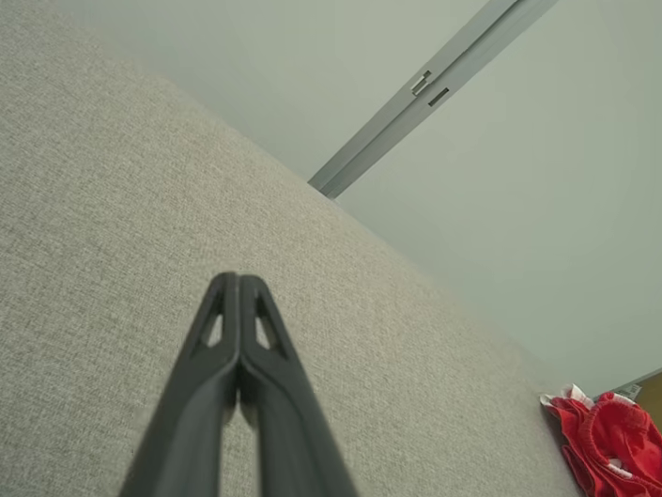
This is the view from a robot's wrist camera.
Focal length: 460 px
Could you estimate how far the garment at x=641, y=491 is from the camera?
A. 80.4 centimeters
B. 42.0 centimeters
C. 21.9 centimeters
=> B. 42.0 centimeters
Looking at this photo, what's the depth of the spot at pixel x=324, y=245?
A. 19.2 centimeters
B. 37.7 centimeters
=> B. 37.7 centimeters
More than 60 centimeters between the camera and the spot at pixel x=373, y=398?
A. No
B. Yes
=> A. No
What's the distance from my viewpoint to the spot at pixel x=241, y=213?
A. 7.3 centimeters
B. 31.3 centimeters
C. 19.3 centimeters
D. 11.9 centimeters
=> B. 31.3 centimeters
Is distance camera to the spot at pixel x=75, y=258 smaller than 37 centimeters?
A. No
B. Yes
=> B. Yes
